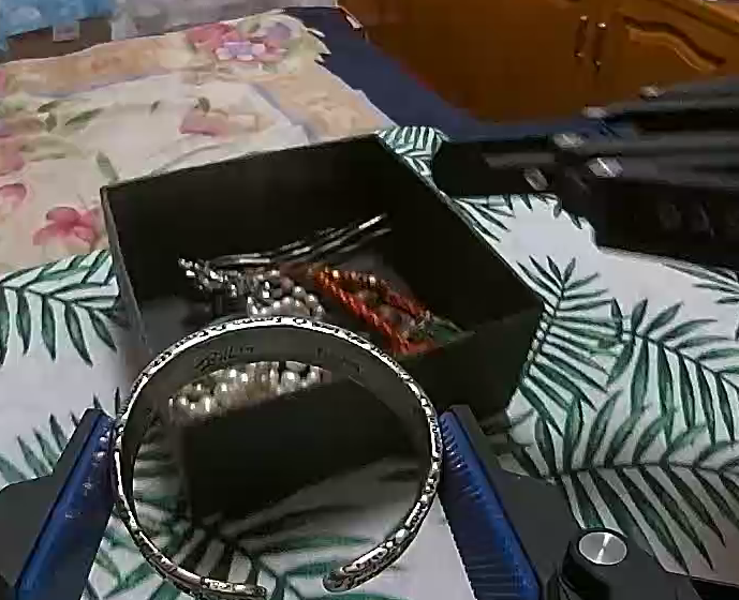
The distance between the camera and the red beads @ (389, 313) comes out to 10.8 inches.
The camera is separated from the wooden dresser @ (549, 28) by 57.3 inches.
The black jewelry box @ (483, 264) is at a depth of 9.8 inches.
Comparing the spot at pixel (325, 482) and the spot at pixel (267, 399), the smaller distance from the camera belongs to the spot at pixel (267, 399).
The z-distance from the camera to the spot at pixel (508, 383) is 9.6 inches.
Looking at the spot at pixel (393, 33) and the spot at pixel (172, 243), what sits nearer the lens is the spot at pixel (172, 243).
